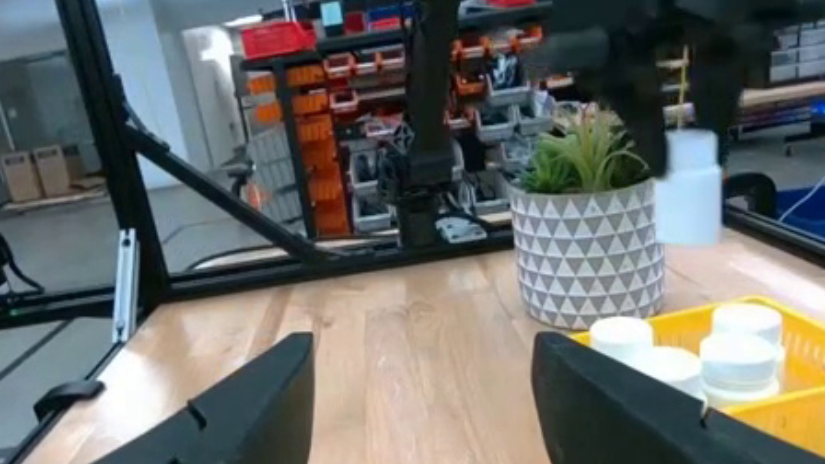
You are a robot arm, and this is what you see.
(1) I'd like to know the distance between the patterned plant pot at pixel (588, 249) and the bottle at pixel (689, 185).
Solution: 5.0 in
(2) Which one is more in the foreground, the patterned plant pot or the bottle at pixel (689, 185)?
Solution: the bottle
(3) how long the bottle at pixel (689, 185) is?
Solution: 3.0 in
